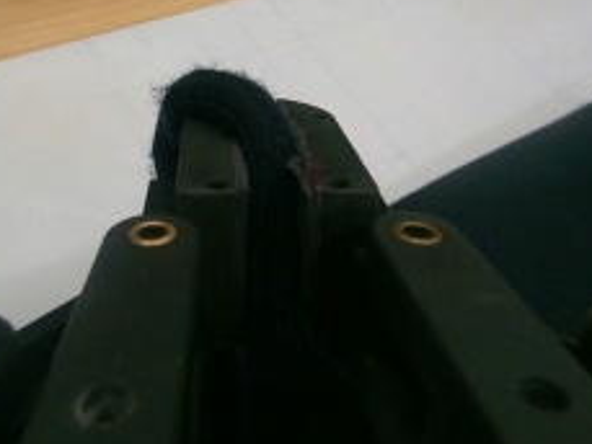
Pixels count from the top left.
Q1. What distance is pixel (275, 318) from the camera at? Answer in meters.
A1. 0.089

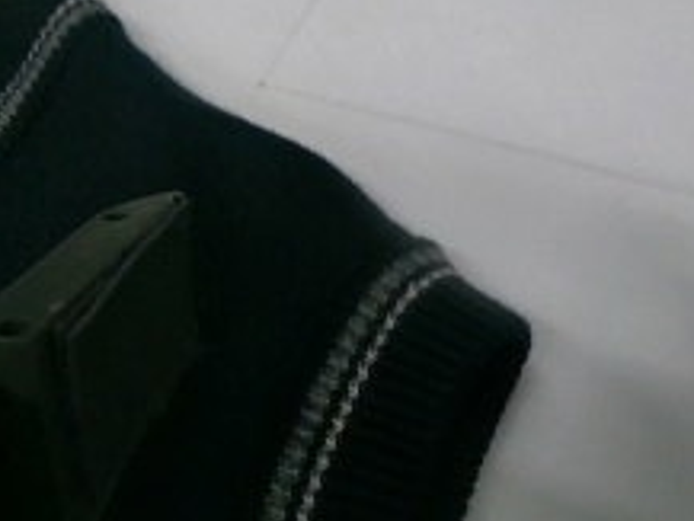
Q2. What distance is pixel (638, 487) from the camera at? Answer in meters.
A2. 0.106

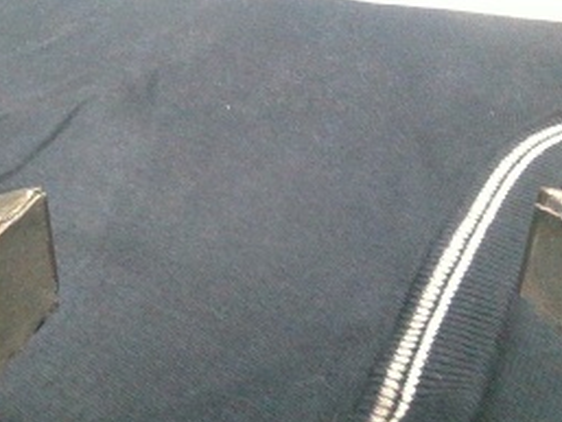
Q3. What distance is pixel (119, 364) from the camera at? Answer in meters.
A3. 0.141

